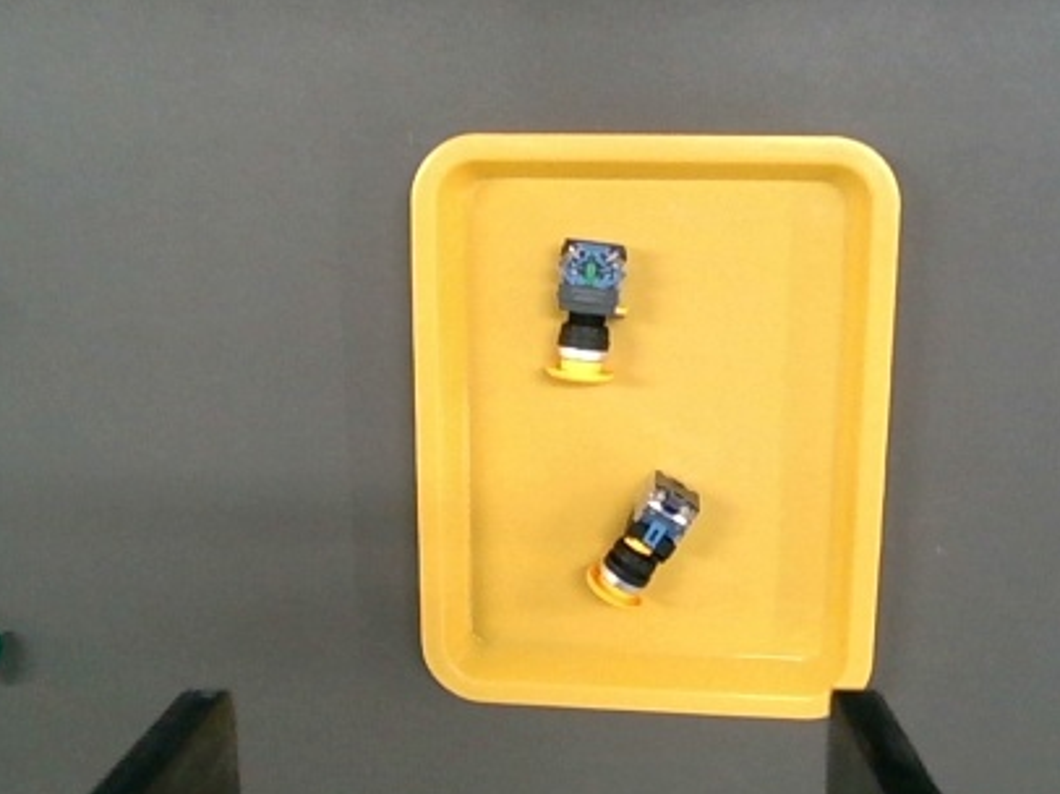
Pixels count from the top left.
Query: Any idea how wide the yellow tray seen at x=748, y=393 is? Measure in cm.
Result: 26.5
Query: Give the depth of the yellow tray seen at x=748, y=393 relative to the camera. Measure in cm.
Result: 58.9
